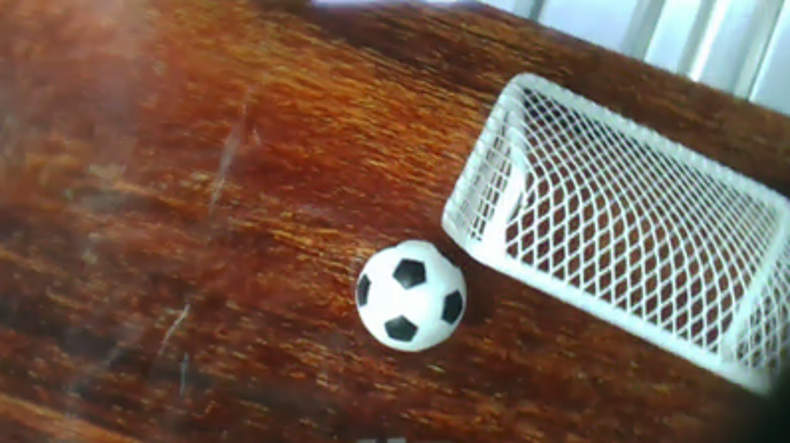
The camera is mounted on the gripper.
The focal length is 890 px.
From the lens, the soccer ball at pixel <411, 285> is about 27.2 cm away.
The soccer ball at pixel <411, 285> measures 3.4 cm across.
